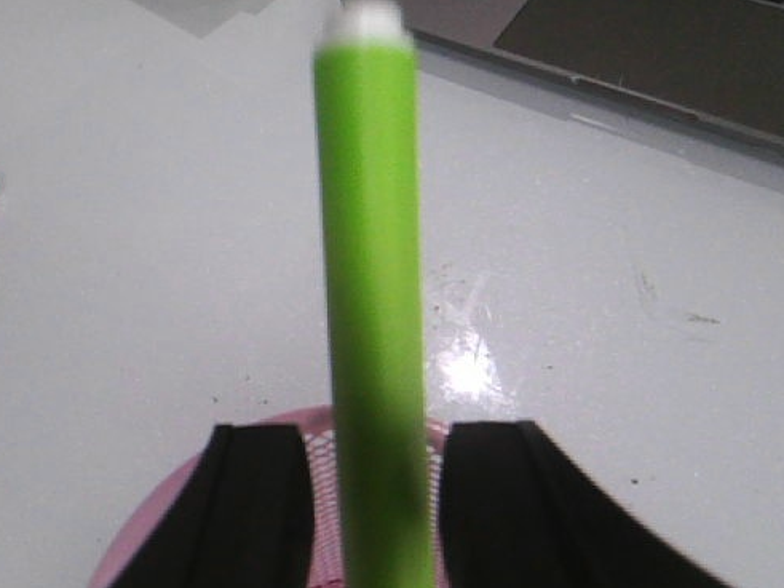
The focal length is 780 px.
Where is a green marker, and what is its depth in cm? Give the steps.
Pixel: (364, 66)
Edge pixels: (330, 337), (421, 333)
Apparent size = √((421 − 330)² + (337 − 333)²) = 91 px
Real size ≈ 1.2 cm
Distance = focal length × real size ÷ apparent size = 780 × 1.2 ÷ 91 = 10.3 cm
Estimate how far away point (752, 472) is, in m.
0.244
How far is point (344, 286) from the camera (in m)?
0.104
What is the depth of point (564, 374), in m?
0.268
